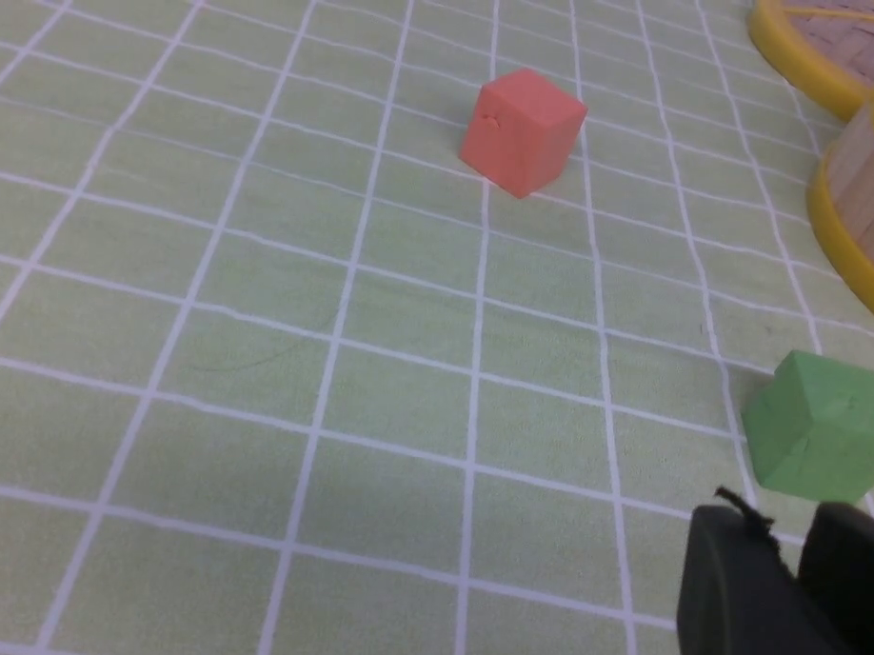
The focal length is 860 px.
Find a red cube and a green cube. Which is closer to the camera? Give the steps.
Red cube: pixel (526, 125), depth ≈ 35.2 cm
Green cube: pixel (825, 434), depth ≈ 27.4 cm
Compare the depths: 27.4 < 35.2
Closer: green cube
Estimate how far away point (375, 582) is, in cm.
22.8
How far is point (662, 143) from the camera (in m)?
0.447
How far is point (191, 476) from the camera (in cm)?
23.4
